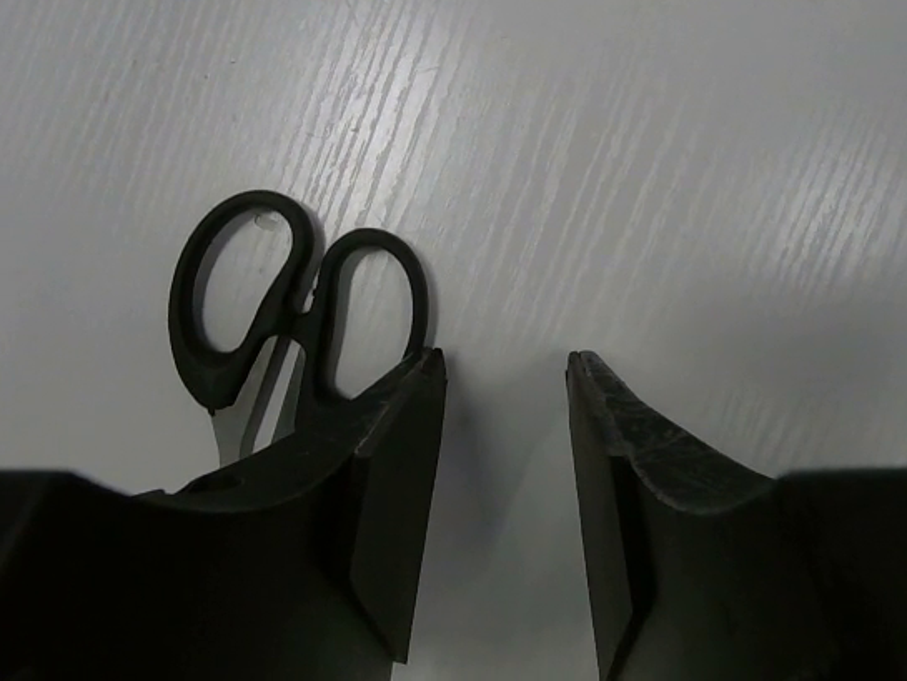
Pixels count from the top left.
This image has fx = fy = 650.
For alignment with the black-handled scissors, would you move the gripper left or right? Left.
